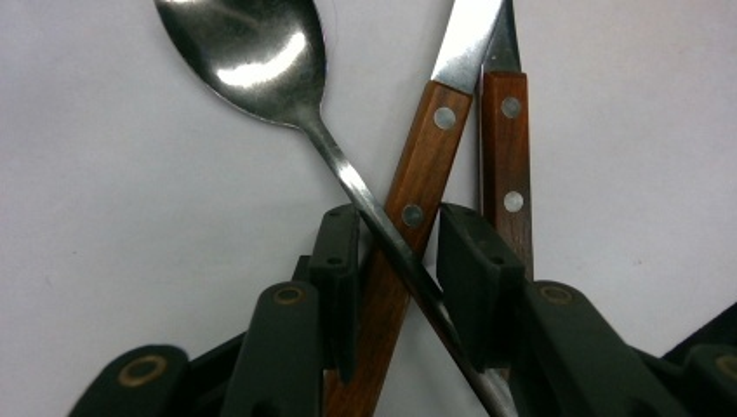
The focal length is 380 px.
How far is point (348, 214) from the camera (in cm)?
9.6
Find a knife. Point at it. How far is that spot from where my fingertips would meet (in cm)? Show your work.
Where the fingertips would meet: at (400, 234), depth ~ 11.4 cm
Knife: at (503, 86), depth ~ 10.6 cm
Ahead = object depth - fingertip depth = 10.6 - 11.4 = -0.8 cm
Right of the fingertips ~ 2.9 cm
Down from the fingertips ~ -4.2 cm
Total distance = sqrt(ahead**2 + right**2 + down**2) = sqrt((-0.8)**2 + 2.9**2 + (-4.2)**2) = 5.2 cm
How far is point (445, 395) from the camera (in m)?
0.117
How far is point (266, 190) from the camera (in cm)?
10.5
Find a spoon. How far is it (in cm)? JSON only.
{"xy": [249, 44], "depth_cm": 9.8}
